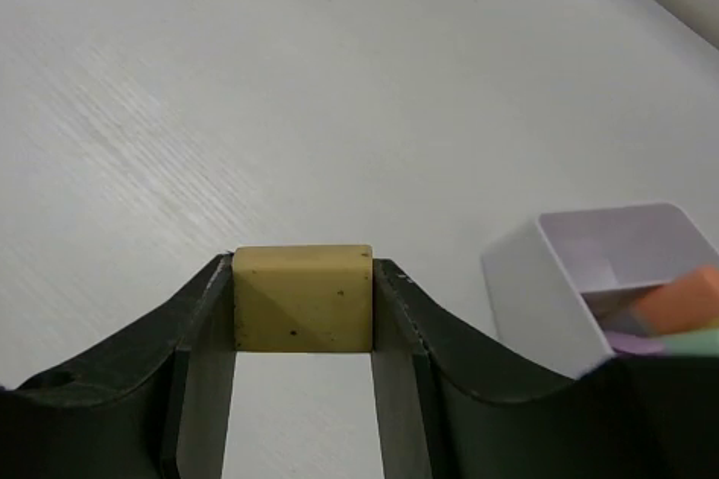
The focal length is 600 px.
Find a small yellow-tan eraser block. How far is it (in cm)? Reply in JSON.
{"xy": [301, 295], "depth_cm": 13.1}
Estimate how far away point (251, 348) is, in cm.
13.5
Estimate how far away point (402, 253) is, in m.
0.376
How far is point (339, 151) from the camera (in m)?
0.394
